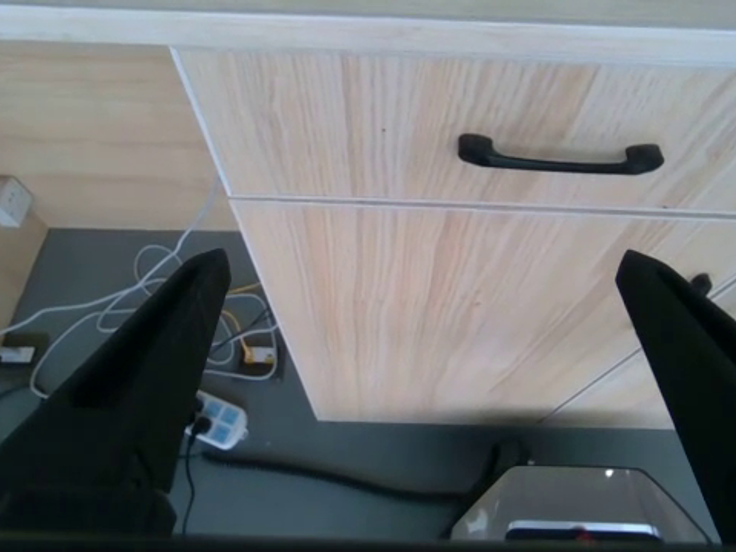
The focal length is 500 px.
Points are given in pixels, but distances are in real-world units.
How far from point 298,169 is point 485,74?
135mm

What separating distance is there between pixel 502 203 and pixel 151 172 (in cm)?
82.7

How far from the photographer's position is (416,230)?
40.0cm

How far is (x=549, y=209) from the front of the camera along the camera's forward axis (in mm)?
370

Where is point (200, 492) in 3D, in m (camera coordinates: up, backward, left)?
(-0.393, -0.933, 0.301)

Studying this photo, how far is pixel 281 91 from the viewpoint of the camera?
0.286m

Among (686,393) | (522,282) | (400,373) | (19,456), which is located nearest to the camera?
(19,456)

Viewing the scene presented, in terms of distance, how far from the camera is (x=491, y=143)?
31.1 centimetres

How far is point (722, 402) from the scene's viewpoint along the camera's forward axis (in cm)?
8.6

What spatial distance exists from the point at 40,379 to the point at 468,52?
1.062 meters

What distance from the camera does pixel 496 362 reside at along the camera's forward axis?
0.655 metres

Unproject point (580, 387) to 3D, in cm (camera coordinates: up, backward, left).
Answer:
(-16.4, -73.6, -31.4)

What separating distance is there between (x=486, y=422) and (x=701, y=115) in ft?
2.441

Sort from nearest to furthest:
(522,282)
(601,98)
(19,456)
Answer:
(19,456) → (601,98) → (522,282)

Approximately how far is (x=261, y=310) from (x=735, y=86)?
92.7 centimetres

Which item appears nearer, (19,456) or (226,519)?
(19,456)

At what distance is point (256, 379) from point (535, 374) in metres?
0.559

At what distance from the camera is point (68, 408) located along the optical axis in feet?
0.260

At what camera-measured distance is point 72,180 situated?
3.374 ft

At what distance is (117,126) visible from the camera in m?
0.902

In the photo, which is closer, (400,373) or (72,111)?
(400,373)

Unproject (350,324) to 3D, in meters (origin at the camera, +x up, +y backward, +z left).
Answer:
(-0.053, -0.560, 0.018)

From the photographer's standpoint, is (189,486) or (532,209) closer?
(532,209)
